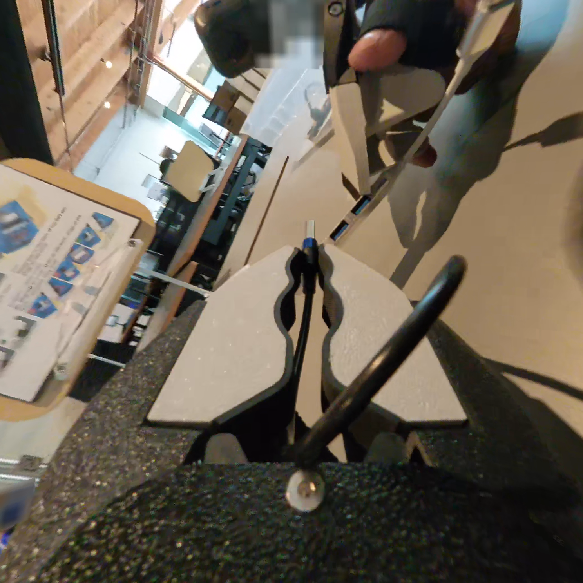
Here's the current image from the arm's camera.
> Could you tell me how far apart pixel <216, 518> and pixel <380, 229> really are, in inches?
I get 8.5 in.
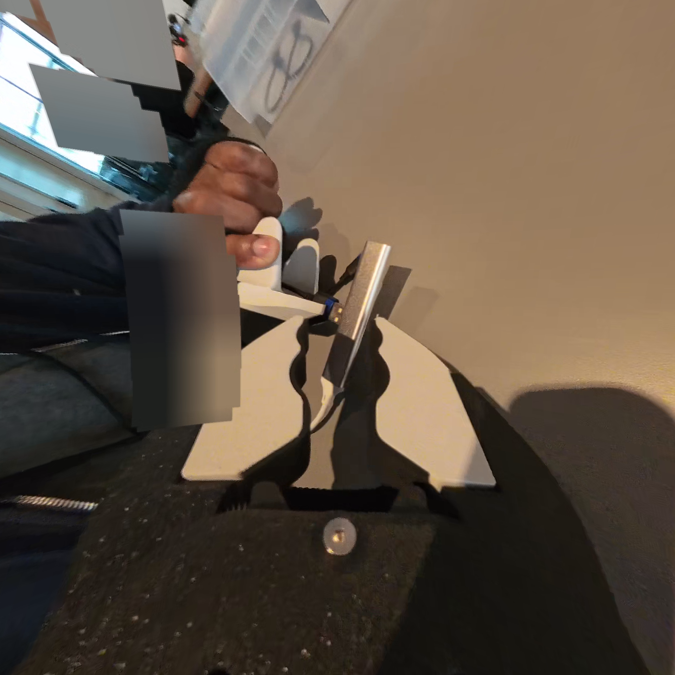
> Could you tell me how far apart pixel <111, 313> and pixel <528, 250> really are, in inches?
I get 15.6 in.
